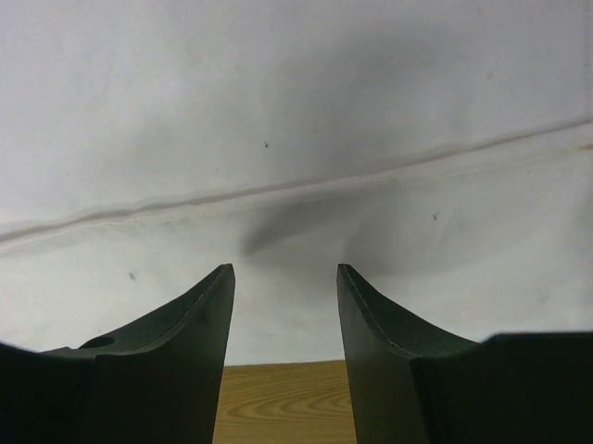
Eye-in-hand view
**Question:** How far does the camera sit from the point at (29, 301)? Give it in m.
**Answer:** Looks like 0.207 meters.

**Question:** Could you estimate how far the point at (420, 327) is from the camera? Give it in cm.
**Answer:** Estimated at 8.2 centimeters.

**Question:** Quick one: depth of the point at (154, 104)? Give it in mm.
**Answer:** 132 millimeters from the camera.

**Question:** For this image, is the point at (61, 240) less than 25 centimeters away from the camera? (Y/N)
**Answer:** Y

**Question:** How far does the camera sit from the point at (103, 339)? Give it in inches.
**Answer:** That's 3.0 inches.

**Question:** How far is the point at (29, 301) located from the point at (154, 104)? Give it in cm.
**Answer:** 15.5 centimeters

